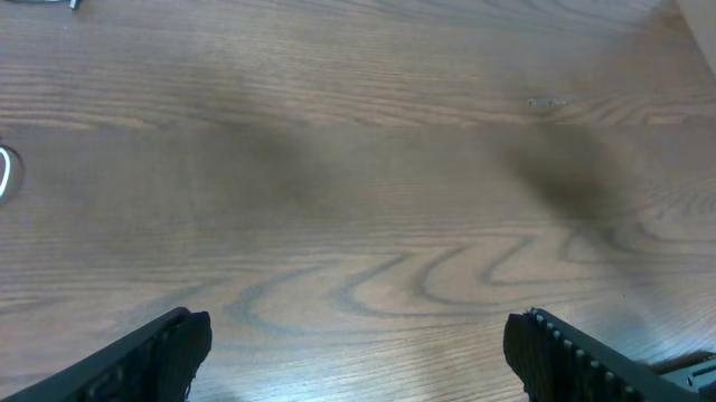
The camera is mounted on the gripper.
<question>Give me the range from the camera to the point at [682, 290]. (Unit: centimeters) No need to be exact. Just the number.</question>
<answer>56</answer>
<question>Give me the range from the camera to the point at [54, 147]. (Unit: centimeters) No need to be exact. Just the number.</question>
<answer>38</answer>
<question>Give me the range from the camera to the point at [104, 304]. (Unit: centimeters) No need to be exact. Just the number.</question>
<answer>35</answer>
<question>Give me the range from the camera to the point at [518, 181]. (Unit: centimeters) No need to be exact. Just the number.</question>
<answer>54</answer>
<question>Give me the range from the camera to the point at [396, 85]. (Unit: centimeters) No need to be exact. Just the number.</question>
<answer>53</answer>
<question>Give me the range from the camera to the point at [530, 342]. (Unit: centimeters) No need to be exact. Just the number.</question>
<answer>9</answer>
